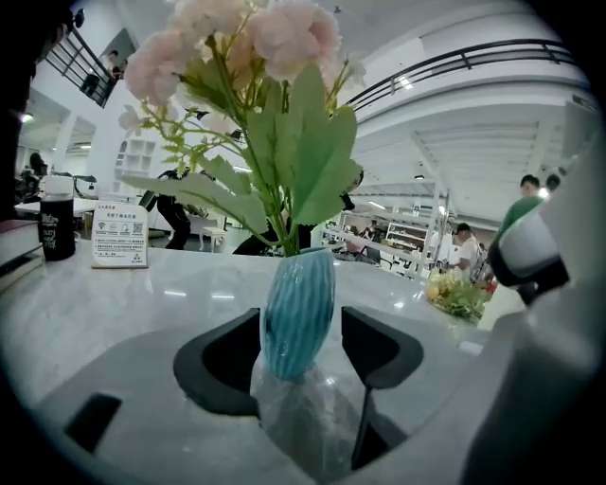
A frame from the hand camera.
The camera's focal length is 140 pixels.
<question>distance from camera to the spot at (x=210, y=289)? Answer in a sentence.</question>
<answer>Measured from the camera, the spot at (x=210, y=289) is 20.7 centimetres away.</answer>
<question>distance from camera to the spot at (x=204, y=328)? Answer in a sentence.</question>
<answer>Measured from the camera, the spot at (x=204, y=328) is 13.1 centimetres away.</answer>
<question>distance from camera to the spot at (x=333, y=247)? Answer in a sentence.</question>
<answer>Measured from the camera, the spot at (x=333, y=247) is 260.9 centimetres away.</answer>
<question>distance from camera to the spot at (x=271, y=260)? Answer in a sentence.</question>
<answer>Measured from the camera, the spot at (x=271, y=260) is 41.1 centimetres away.</answer>
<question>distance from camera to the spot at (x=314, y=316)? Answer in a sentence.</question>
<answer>Measured from the camera, the spot at (x=314, y=316) is 8.6 centimetres away.</answer>
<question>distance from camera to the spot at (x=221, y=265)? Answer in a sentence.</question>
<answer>Measured from the camera, the spot at (x=221, y=265) is 30.2 centimetres away.</answer>
